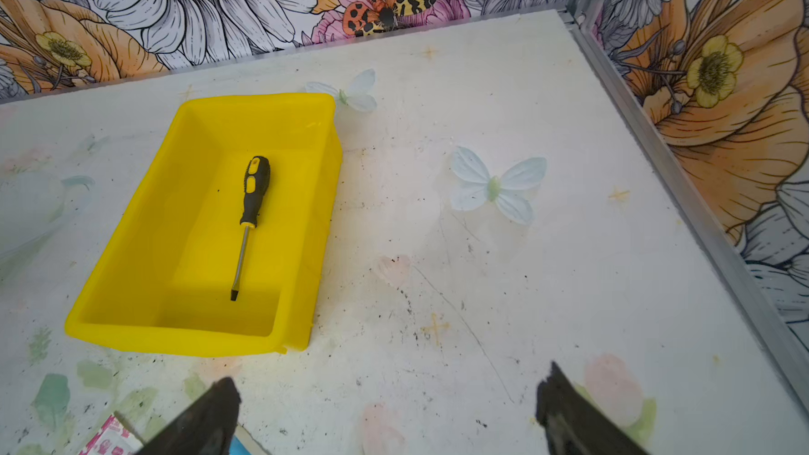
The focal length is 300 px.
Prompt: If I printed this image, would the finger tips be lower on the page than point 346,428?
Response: No.

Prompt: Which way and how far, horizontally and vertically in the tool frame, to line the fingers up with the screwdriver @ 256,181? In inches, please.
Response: To center the screwdriver @ 256,181 on the tool axis, the gripper moves 5.6 inches to the left and 1.3 inches down.

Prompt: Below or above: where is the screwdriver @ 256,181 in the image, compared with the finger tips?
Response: In the image, the screwdriver @ 256,181 is above the finger tips.

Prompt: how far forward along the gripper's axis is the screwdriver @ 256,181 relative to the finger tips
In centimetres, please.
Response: About 25.6 centimetres, forward only.

